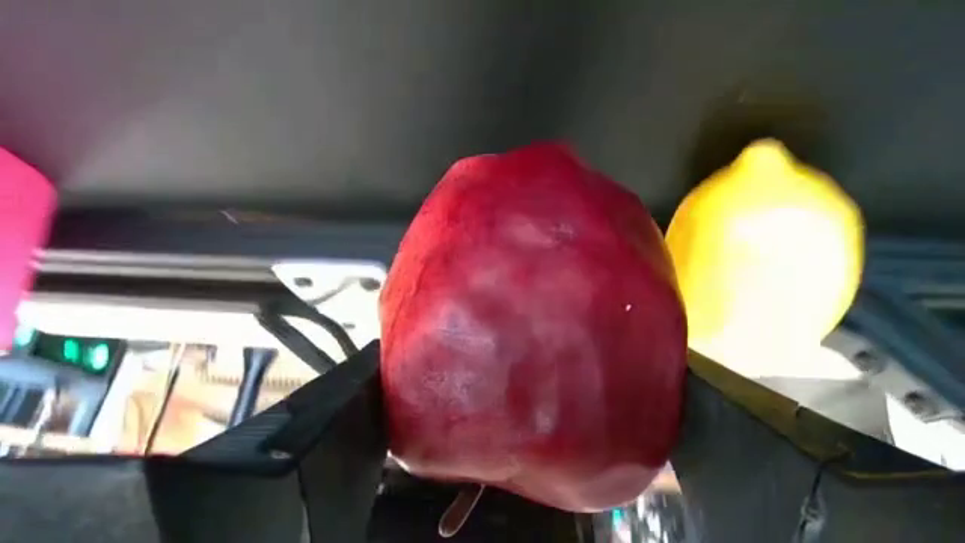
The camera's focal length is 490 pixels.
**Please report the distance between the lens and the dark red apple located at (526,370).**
Around 3.1 inches.

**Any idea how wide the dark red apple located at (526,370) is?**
My estimate is 2.2 inches.

